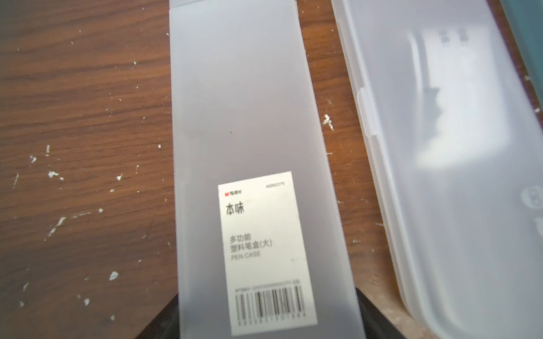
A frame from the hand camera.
the labelled frosted case @ <453, 137> offset left or right ... Right by 4 inches.
